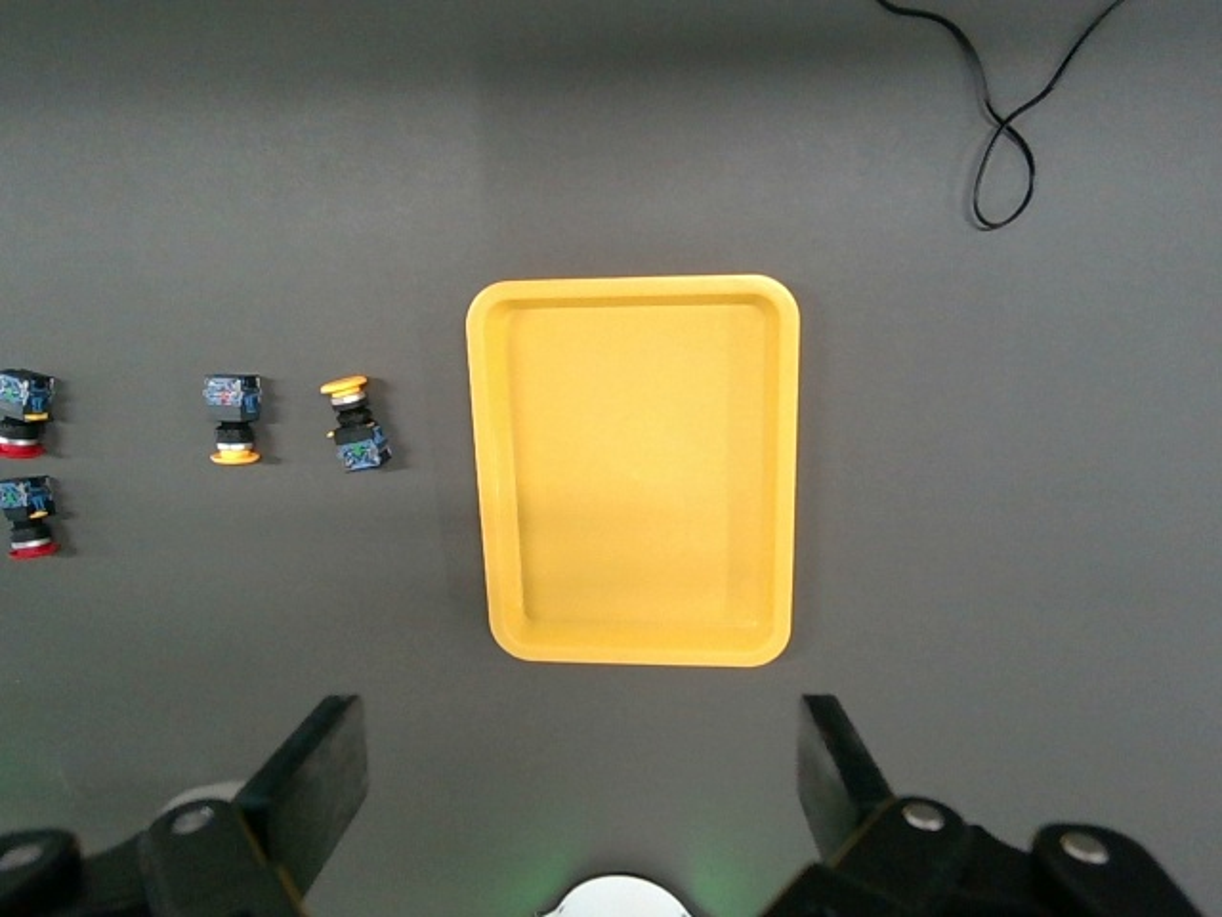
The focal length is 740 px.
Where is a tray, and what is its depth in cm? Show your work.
Pixel: (634, 400)
Edges: (633, 279), (633, 661)
Apparent span = 661 - 279 = 382 px
True span ~ 33.1 cm
Distance from the camera = focal length * true span / apparent span = 740 * 33.1 / 382 = 64.1 cm
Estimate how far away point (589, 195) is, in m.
0.59
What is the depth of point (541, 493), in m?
0.65
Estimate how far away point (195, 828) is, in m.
0.10
